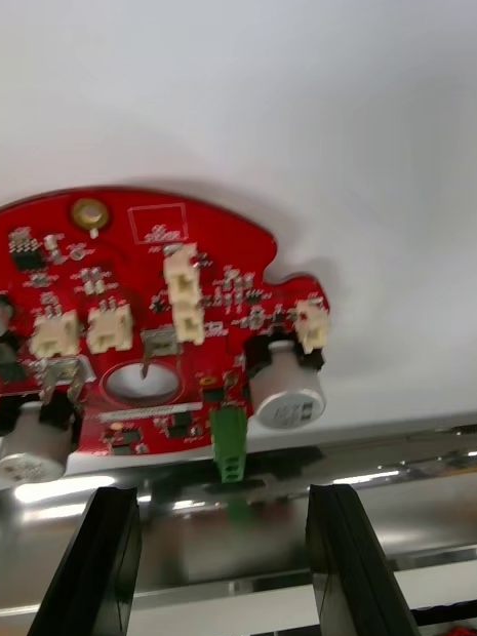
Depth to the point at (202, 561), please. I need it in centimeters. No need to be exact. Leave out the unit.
12

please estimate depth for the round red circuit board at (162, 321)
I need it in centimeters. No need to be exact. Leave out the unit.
9

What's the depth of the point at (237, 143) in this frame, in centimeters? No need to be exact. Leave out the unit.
8

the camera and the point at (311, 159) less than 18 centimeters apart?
yes

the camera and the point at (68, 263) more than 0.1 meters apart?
no

